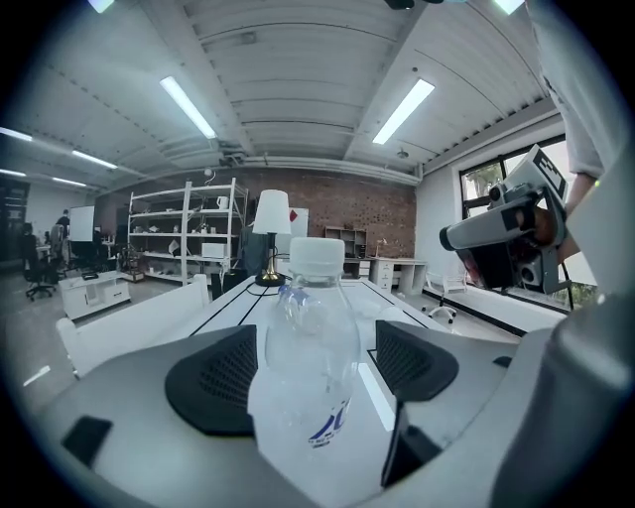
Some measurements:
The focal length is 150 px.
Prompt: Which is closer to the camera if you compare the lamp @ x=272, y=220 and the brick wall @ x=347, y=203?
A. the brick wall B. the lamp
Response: B

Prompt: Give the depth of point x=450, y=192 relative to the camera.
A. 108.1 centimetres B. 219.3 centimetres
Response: B

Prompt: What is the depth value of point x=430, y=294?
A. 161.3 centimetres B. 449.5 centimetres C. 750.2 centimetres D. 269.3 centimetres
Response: D

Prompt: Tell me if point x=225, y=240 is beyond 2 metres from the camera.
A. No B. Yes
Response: B

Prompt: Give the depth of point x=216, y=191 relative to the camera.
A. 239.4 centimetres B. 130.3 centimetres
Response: A

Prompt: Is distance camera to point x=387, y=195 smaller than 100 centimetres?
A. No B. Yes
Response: A

